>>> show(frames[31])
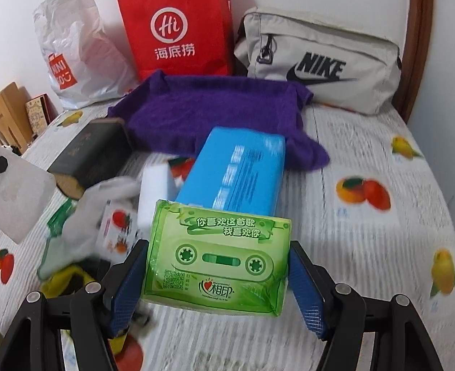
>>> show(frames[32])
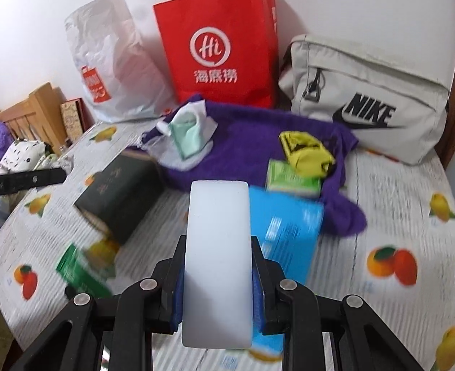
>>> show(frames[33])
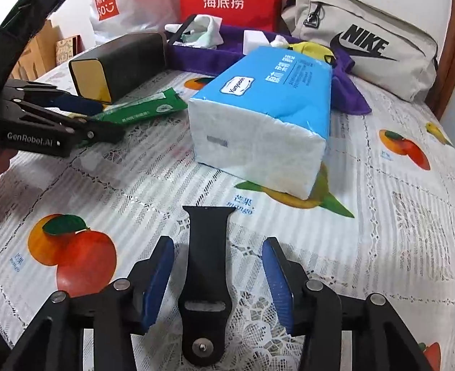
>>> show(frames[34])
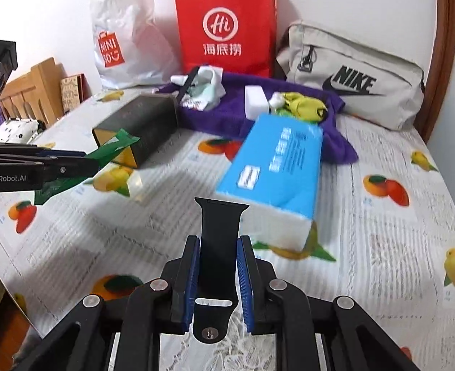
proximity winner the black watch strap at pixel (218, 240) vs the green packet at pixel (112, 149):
the black watch strap
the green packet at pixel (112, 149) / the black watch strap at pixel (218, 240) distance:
0.153 m
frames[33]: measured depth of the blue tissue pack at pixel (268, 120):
0.118 m
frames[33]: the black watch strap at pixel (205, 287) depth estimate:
0.108 m
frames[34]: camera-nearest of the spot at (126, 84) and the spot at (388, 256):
the spot at (388, 256)
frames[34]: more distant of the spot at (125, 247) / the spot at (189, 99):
the spot at (189, 99)
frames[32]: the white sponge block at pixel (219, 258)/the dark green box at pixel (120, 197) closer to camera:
the white sponge block
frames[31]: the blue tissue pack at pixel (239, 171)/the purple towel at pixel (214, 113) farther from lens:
the purple towel
